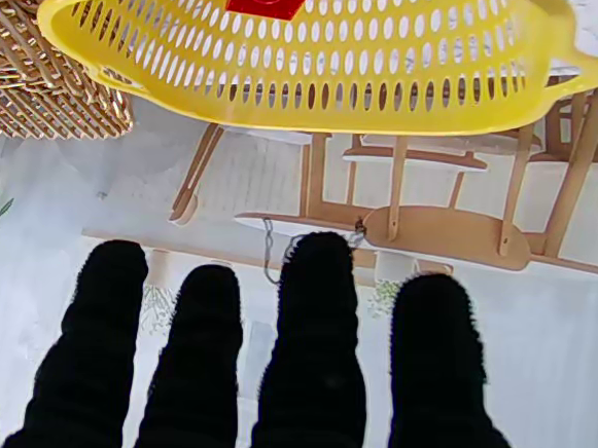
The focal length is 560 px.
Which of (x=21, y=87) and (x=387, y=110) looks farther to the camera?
(x=21, y=87)

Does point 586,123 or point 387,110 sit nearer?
point 387,110

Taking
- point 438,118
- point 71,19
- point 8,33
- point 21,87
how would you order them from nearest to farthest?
point 71,19 < point 8,33 < point 438,118 < point 21,87

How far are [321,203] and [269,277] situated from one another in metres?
0.11

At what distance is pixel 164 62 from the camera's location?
25.6 cm

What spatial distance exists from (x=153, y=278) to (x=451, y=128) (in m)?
0.55

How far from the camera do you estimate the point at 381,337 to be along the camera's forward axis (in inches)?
27.79

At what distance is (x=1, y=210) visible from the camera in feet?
2.72

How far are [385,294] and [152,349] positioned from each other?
0.30 metres

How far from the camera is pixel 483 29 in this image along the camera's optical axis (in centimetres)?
25.4

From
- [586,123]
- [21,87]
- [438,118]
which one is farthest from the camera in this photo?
[586,123]

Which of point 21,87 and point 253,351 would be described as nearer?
point 21,87

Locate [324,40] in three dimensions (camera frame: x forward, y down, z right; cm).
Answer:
(28.0, -8.8, 1.1)

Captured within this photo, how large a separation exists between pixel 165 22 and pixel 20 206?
27.00 inches

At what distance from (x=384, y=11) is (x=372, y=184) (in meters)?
0.46

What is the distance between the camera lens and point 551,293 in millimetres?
699

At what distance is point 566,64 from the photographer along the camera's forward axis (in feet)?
0.60

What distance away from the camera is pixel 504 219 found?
2.308 ft

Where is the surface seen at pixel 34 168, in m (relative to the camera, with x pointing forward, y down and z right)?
(0.823, -0.088, -0.415)

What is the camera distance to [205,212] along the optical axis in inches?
29.26

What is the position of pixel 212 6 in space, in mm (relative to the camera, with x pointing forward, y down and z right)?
(268, -105, -42)

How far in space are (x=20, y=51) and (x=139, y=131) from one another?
0.56m

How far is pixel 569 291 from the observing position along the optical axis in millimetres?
697
